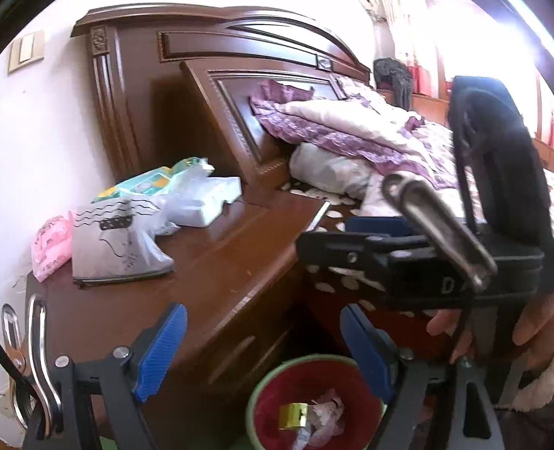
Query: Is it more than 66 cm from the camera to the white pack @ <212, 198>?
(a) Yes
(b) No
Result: (b)
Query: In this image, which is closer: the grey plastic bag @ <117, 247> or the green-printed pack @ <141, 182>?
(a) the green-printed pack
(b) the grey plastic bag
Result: (b)
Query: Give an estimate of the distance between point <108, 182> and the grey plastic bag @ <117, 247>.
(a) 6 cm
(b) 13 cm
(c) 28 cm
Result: (c)
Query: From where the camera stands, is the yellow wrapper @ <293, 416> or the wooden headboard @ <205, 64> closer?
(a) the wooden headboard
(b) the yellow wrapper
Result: (b)
